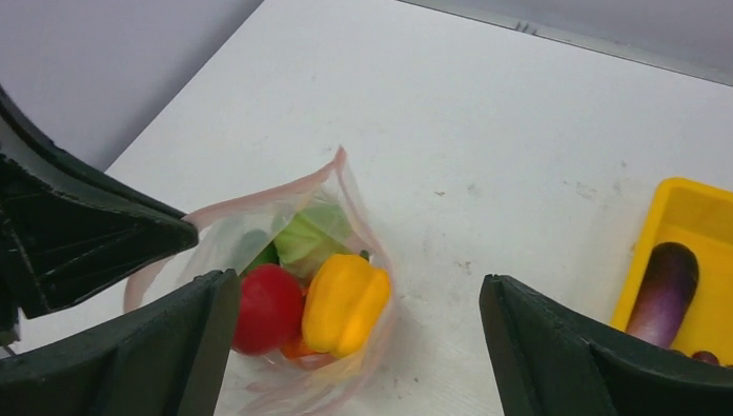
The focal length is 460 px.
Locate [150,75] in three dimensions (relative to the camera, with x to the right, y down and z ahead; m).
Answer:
(-0.328, -0.201, 0.697)

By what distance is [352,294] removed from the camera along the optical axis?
36.5 cm

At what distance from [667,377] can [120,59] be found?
2.424ft

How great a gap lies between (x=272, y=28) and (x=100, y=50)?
0.258m

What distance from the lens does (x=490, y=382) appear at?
42.3cm

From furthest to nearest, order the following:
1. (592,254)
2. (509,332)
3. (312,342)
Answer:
1. (592,254)
2. (312,342)
3. (509,332)

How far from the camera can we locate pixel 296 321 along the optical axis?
0.386 meters

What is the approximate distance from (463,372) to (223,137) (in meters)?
0.447

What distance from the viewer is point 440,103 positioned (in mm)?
603

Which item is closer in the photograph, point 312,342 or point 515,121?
point 312,342

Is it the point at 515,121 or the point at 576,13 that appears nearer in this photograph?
the point at 515,121

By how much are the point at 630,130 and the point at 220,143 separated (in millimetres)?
525

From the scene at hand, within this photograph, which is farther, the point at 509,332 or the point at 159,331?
the point at 509,332

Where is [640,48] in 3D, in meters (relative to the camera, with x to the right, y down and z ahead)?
(0.357, -0.206, 0.594)

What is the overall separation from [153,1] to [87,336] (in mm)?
693

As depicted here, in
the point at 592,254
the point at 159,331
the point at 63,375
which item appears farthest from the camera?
the point at 592,254

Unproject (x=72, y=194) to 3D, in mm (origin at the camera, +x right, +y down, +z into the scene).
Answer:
(-126, -6, 195)

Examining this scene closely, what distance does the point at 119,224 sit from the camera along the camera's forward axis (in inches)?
8.41

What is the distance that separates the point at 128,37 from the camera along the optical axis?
64.3 centimetres

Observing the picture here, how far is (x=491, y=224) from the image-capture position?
0.504 m

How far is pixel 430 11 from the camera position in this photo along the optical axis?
69.9 cm

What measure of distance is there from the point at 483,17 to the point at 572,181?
0.303 m

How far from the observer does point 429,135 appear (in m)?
0.581
